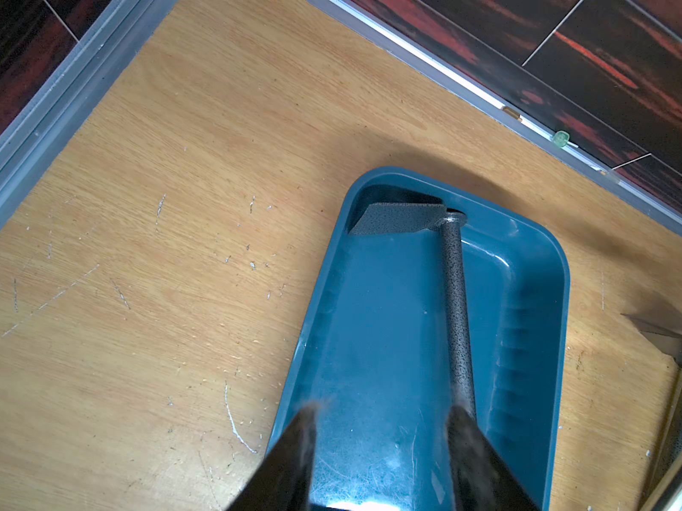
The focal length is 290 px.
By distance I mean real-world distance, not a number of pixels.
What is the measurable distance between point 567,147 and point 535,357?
1.033ft

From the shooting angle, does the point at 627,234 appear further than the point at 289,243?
Yes

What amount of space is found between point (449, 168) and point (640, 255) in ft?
1.080

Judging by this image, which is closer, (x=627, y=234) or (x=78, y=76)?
(x=78, y=76)

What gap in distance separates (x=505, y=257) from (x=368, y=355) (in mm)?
196

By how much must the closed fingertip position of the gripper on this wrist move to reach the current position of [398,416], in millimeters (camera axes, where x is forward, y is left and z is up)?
(200, -50, -107)

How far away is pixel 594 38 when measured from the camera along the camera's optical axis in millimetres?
272

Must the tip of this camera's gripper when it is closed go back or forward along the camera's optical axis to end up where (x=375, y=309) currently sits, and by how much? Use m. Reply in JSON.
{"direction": "forward", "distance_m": 0.216}

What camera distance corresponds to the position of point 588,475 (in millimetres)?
320

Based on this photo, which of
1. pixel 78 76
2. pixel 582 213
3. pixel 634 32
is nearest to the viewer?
pixel 634 32

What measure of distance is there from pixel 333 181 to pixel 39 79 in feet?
1.103

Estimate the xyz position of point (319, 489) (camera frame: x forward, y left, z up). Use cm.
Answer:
(27.7, 1.9, -21.0)

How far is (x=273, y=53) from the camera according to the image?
1.174 feet

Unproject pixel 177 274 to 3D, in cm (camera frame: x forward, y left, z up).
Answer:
(30.2, 15.8, -1.8)

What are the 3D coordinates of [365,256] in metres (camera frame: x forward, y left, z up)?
(0.318, -0.029, -0.001)

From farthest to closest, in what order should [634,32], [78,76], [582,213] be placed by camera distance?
[582,213]
[78,76]
[634,32]

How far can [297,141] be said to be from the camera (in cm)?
34.2

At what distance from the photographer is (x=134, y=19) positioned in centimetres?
35.3

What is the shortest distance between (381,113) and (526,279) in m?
0.261

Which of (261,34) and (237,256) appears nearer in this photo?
(237,256)

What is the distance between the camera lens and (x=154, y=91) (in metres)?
0.332

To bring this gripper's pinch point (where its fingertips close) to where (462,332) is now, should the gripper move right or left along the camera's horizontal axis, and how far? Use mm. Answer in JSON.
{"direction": "right", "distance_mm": 113}

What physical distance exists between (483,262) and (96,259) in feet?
1.311

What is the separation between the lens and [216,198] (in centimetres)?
32.0

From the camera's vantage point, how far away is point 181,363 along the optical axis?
289 mm

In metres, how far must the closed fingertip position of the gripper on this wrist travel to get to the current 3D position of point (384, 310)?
0.221

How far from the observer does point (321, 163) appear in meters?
0.341
